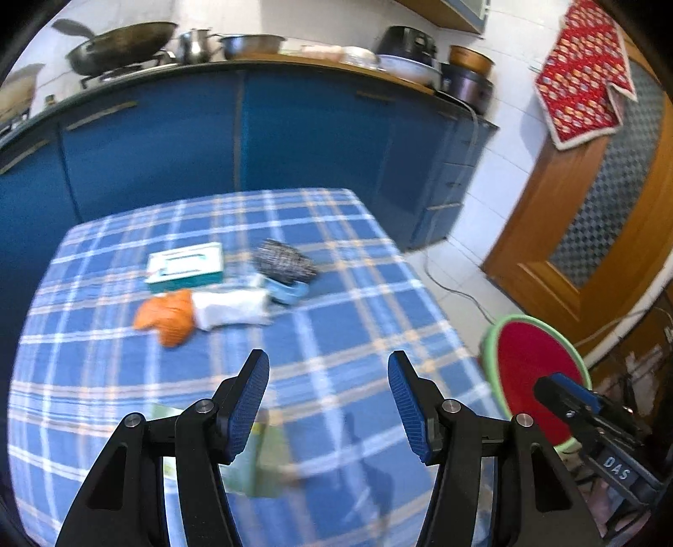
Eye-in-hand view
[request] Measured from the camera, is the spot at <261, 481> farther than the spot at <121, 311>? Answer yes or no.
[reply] no
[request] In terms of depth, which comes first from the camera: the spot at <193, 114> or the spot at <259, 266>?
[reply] the spot at <259, 266>
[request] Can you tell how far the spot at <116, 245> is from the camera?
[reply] 28.6 centimeters
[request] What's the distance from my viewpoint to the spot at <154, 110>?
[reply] 31.1 centimeters
